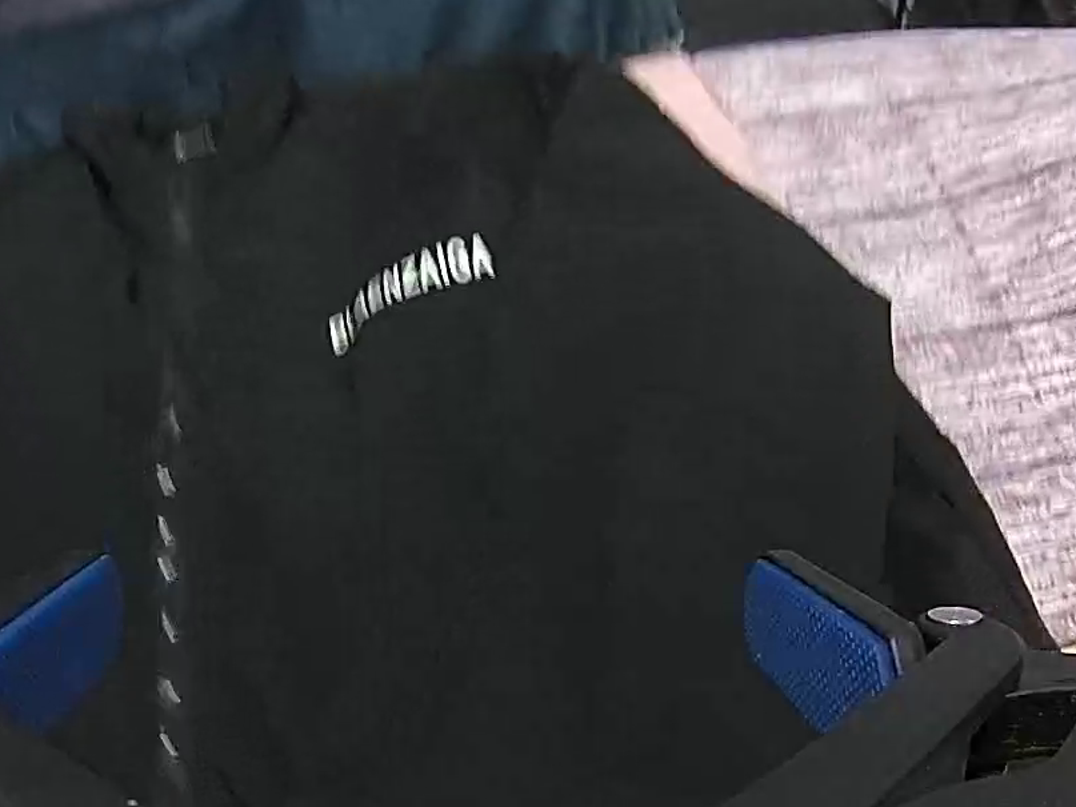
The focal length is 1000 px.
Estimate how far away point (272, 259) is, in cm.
47.0
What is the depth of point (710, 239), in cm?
38.8
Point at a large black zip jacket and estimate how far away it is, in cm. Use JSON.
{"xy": [436, 400], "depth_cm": 39.0}
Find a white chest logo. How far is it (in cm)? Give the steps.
Position in the image: (451, 263)
Edges: (329, 329), (487, 248)
Span in pixels = √((487 - 329)² + (329 - 248)²) = 178 px
Real span ≈ 7.8 cm
Distance = focal length · real span / span in pixels = 1000 · 7.8 / 178 = 43.8 cm
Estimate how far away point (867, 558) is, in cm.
31.1
